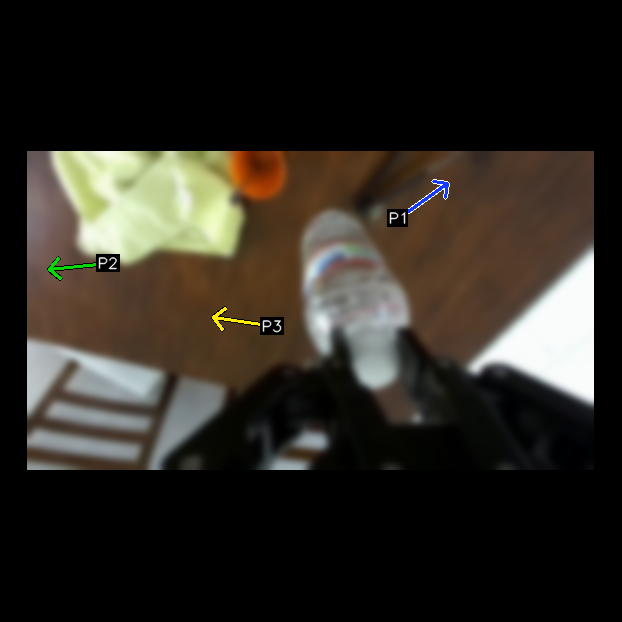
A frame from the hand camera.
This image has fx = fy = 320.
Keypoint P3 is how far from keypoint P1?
51.2 cm

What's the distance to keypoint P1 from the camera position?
53.3 cm

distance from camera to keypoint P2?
62.5 cm

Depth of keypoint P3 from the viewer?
69.2 cm

